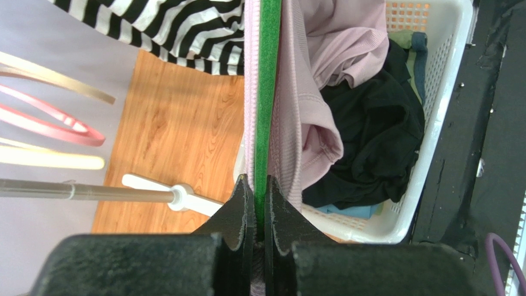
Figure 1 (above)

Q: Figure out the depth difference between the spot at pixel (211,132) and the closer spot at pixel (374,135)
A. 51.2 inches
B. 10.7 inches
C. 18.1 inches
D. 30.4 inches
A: B. 10.7 inches
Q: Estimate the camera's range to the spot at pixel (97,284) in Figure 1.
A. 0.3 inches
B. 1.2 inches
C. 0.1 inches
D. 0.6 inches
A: B. 1.2 inches
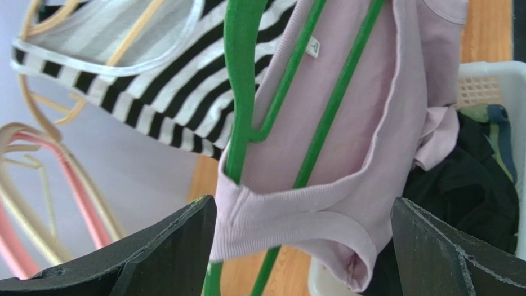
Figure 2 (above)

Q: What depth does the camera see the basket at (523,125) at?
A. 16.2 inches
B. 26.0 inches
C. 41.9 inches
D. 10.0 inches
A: A. 16.2 inches
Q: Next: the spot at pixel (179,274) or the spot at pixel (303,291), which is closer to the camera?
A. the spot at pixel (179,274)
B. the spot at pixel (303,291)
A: A. the spot at pixel (179,274)
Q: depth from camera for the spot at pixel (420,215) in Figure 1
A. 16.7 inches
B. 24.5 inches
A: A. 16.7 inches
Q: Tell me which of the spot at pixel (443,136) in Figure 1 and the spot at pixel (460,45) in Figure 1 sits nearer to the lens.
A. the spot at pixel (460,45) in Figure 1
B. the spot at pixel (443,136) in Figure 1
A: A. the spot at pixel (460,45) in Figure 1
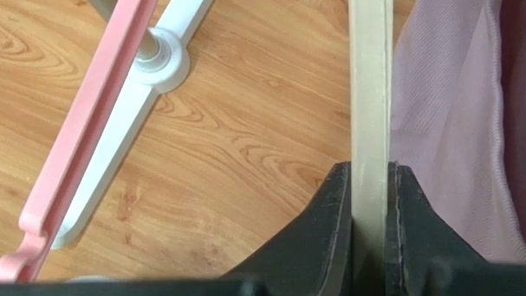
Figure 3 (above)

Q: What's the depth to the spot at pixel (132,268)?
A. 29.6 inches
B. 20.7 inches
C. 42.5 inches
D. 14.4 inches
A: B. 20.7 inches
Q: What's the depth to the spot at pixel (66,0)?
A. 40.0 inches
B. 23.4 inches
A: B. 23.4 inches
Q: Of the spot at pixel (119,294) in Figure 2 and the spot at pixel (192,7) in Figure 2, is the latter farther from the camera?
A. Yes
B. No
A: A. Yes
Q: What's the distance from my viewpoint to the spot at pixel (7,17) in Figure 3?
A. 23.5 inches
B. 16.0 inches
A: A. 23.5 inches
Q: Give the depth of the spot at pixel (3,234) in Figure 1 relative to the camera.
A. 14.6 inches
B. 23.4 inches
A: B. 23.4 inches
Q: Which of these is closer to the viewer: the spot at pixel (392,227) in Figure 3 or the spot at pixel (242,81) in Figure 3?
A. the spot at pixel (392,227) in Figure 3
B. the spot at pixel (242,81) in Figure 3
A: A. the spot at pixel (392,227) in Figure 3
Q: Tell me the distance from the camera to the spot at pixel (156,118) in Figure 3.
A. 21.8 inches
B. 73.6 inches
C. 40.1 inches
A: A. 21.8 inches
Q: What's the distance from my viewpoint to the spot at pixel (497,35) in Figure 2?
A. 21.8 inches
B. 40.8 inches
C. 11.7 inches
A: A. 21.8 inches
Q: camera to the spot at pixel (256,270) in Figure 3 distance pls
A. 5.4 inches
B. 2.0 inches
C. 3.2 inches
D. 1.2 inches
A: C. 3.2 inches
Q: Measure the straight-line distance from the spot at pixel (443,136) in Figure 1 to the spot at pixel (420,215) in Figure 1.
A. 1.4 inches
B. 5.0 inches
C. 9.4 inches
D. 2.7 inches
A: B. 5.0 inches
